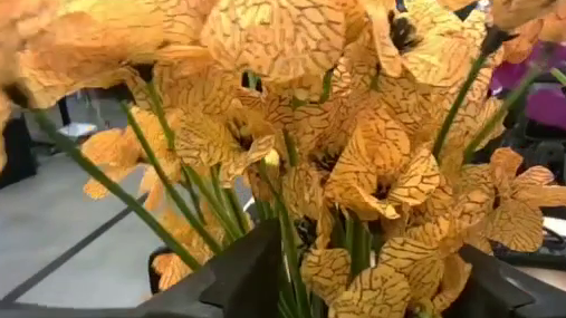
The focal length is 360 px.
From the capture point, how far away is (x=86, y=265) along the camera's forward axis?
1.952 m

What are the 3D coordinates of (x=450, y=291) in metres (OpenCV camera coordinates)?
(0.036, 0.028, 0.073)

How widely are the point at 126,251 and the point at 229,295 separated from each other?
223.2cm

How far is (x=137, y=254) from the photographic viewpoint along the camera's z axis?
2.032 meters

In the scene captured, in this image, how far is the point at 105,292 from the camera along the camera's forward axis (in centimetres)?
173.2

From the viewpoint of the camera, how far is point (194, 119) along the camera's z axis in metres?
0.107

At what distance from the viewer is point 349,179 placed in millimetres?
90

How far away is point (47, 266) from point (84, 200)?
80.2 centimetres

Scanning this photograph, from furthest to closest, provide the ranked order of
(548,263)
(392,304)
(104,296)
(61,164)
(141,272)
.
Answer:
(61,164)
(141,272)
(104,296)
(548,263)
(392,304)

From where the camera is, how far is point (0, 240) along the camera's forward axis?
2191 mm

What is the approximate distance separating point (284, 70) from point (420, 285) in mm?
55

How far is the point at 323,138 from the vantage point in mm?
99

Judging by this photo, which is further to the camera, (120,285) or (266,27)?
(120,285)

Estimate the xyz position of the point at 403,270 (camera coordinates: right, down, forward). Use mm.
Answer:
(27, 25, 77)

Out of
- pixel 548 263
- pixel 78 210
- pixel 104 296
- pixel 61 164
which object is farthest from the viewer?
pixel 61 164

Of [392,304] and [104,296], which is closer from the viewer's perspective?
[392,304]

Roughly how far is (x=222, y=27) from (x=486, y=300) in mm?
75

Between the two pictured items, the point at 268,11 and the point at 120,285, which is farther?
the point at 120,285

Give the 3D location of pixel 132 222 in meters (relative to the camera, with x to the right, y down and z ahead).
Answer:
(-0.964, 0.412, 2.375)

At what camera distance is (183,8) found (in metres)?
0.095

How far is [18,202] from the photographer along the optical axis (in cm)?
264.4

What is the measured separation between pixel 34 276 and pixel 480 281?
2285mm
